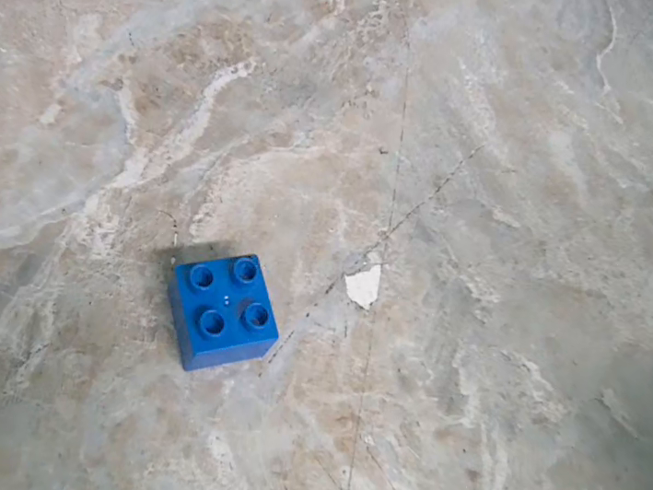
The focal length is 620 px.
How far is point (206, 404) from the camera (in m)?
0.225
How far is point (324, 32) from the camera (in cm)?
31.3
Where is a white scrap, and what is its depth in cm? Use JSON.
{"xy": [359, 283], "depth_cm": 26.1}
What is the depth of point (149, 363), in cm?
22.6
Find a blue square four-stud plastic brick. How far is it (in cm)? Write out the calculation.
Position in the image: (224, 317)
Opposite edges: (213, 261), (232, 361)
Size in the image = √((232 − 213)² + (361 − 261)²) = 102 px
Physical size ≈ 3.5 cm
Depth = focal length × physical size ÷ size in the image = 620 × 3.5 ÷ 102 = 21.3 cm
